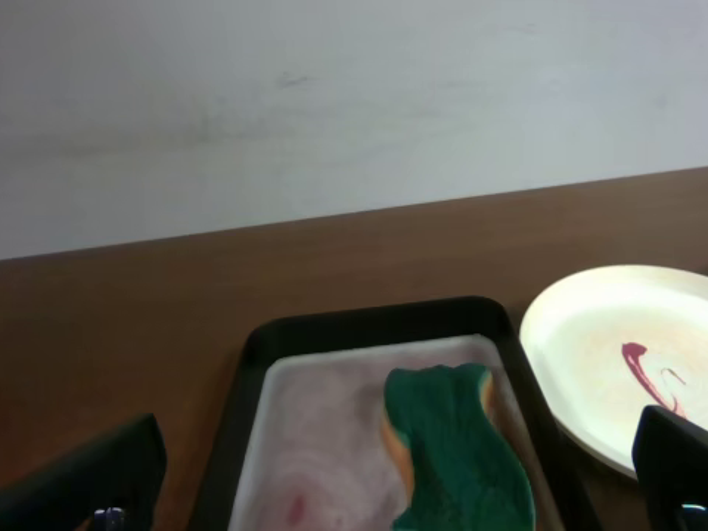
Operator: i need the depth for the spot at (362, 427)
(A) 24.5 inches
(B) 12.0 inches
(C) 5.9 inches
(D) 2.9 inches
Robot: B
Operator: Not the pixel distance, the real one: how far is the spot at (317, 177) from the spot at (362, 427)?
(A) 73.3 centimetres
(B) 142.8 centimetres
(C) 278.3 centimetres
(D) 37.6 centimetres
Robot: D
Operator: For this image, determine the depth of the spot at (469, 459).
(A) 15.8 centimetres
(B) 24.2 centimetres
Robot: B
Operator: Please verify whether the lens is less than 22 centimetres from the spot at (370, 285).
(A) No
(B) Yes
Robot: A
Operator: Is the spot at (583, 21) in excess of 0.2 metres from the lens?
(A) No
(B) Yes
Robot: B
